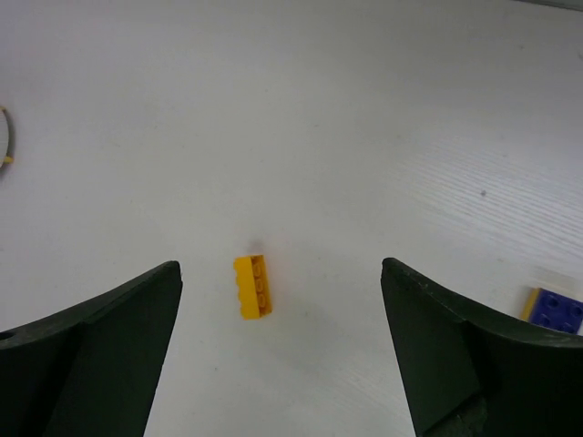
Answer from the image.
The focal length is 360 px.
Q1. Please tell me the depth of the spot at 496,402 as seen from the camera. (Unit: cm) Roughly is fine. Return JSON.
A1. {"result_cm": 7}

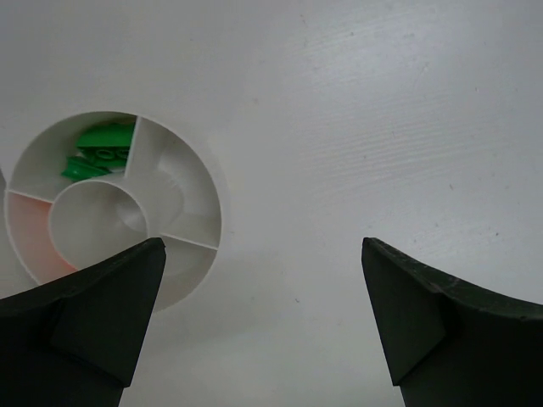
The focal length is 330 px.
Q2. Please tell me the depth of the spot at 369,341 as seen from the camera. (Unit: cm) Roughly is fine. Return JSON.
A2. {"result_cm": 36}

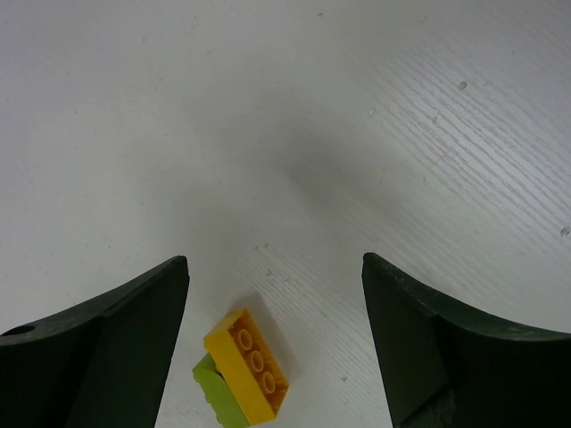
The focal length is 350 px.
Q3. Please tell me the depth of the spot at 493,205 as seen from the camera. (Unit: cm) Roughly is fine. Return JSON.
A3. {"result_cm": 19}

